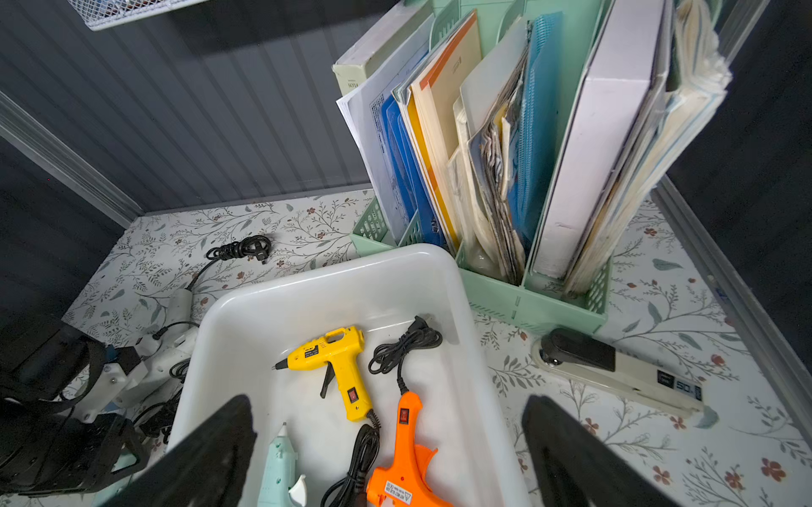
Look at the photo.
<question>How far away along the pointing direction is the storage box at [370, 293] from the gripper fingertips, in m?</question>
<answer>0.248 metres</answer>
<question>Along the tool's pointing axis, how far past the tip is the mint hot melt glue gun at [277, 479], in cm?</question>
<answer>11.3 centimetres</answer>
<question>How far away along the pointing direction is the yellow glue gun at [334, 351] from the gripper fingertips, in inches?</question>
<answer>8.9 inches</answer>
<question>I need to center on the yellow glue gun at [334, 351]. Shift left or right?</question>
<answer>Left</answer>
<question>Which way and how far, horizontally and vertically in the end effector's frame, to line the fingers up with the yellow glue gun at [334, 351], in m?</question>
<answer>0.083 metres to the left and 0.203 metres down</answer>
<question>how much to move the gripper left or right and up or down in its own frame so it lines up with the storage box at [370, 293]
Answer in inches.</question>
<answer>1.3 inches to the left and 5.0 inches down</answer>
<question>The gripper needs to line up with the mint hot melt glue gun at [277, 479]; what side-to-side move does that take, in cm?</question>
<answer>13.1 centimetres to the left</answer>
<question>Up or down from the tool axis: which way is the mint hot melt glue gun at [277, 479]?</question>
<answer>Down</answer>
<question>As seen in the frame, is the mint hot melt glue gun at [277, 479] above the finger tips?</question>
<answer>No</answer>
